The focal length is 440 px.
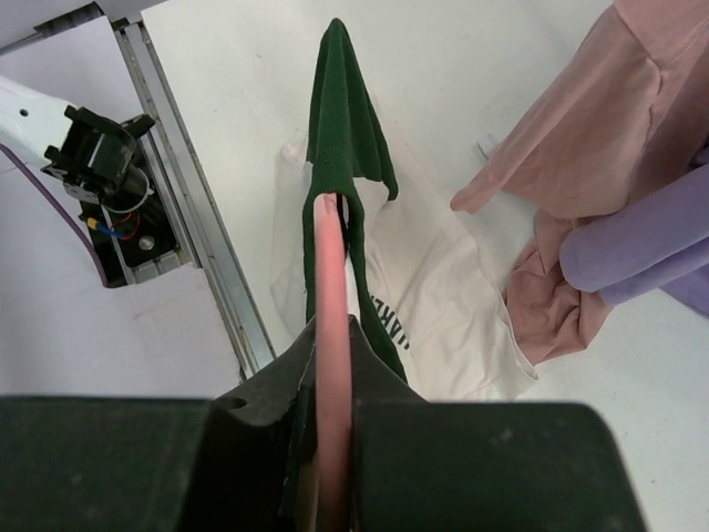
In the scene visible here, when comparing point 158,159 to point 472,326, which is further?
point 158,159

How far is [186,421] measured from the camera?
33 millimetres

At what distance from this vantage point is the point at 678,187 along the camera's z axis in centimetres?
29.4

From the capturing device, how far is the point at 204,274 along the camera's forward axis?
545 mm

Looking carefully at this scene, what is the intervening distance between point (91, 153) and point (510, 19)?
1.905 feet

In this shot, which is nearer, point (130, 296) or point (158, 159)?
point (130, 296)

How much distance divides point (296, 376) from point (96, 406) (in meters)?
0.057

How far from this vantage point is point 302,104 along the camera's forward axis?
60.0 centimetres

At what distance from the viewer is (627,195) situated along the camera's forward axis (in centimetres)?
35.0

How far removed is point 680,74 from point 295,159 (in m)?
0.423

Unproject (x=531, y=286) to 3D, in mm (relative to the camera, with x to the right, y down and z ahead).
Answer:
(209, 17, 514)

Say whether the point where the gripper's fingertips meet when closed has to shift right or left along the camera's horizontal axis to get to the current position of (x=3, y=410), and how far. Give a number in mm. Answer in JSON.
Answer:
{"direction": "left", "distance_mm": 21}

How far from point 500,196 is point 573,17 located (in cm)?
30.5

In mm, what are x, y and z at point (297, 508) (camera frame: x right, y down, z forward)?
(-9, 37, 68)

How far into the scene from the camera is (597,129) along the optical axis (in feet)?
0.979

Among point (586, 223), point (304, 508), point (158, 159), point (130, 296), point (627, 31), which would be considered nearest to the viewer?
point (304, 508)

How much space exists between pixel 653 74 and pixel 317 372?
27.5cm

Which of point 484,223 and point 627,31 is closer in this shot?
point 627,31

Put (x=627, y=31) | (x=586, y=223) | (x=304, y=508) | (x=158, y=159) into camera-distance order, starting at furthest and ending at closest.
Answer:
(x=158, y=159), (x=586, y=223), (x=627, y=31), (x=304, y=508)

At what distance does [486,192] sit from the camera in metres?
0.368

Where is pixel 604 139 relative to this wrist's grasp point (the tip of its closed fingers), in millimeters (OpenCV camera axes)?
(181, -110, 152)

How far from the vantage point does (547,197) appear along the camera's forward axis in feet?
1.304

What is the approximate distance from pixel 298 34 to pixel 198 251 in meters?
0.347

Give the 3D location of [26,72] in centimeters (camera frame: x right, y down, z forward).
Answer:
(-48.3, -29.3, 63.0)

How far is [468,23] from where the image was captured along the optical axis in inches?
24.49

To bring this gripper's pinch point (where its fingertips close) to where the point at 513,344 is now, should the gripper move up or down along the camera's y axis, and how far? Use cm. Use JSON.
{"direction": "down", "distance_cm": 6.6}

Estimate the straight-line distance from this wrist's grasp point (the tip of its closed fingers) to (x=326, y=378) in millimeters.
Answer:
63
